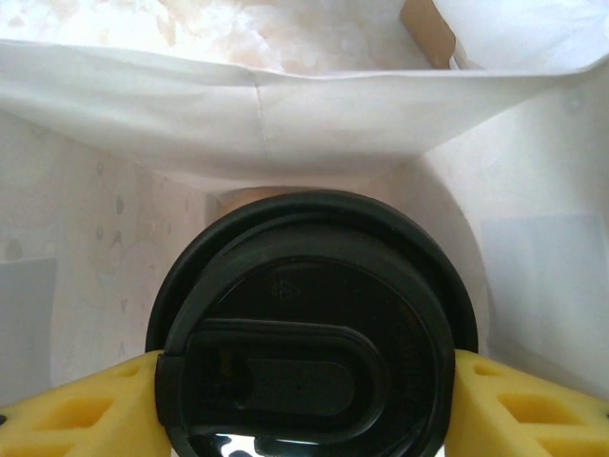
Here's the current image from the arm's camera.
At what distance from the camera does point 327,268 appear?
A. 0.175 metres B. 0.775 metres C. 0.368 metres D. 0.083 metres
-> D
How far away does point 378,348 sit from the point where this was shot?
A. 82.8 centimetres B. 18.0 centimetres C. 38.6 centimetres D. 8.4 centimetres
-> D
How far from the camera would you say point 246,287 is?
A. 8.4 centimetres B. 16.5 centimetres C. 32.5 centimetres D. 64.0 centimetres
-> A
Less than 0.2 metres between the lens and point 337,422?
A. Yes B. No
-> A
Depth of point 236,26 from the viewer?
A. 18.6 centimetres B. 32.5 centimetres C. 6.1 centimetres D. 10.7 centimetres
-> B
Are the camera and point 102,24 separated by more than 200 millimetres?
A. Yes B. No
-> A
